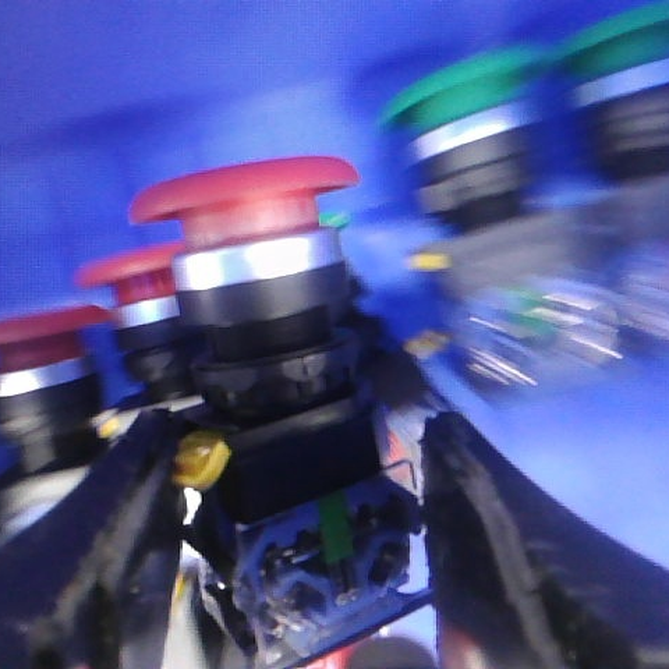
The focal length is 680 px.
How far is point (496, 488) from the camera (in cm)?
8.7
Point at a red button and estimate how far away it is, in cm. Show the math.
Location: (251, 201)
Edge pixels: (135, 222), (357, 182)
Span in the image = sqrt((357 - 135)^2 + (222 - 182)^2) = 226 px
Physical span: about 3.8 cm
Distance from the camera = focal length * physical span / span in the image = 680 * 3.8 / 226 = 11.4 cm
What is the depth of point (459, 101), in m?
0.157
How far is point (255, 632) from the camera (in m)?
0.110
